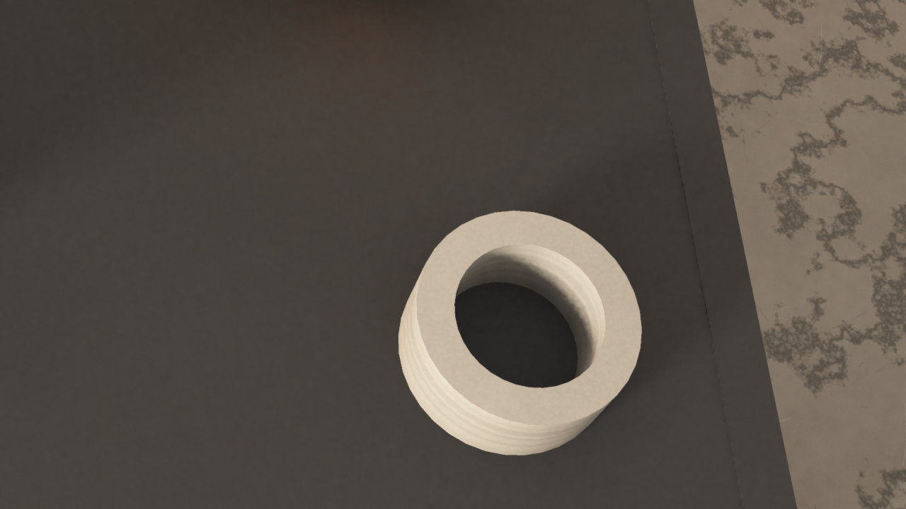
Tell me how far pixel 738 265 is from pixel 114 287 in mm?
141

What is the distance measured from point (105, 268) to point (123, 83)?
4.5 cm

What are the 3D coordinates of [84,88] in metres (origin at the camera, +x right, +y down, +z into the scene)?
(-0.081, -0.036, 0.311)

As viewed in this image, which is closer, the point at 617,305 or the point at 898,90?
the point at 617,305

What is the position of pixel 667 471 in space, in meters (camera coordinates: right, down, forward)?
(0.046, 0.046, 0.303)

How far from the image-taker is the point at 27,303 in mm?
287

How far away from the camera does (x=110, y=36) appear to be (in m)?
0.319

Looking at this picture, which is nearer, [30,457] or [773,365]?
[30,457]

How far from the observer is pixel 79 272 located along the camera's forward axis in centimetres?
29.2

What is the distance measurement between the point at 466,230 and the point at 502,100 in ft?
0.168

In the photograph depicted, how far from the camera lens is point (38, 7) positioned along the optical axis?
318 mm

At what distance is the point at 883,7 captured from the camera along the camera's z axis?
94.1 cm

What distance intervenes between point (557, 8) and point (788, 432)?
0.489 m

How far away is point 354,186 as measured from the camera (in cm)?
31.6

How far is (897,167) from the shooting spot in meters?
0.884

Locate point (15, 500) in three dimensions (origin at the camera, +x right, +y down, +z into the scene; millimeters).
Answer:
(-83, 47, 269)

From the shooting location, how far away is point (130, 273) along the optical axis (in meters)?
0.295

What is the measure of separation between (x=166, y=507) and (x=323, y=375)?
4.2cm

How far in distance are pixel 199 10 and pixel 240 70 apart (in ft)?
0.059

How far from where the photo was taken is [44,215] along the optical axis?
11.66 inches

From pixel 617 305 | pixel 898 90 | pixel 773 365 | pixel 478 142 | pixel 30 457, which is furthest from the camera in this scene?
pixel 898 90

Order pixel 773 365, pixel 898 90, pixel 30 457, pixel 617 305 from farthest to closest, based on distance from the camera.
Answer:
pixel 898 90 > pixel 773 365 > pixel 617 305 > pixel 30 457

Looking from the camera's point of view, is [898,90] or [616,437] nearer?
[616,437]
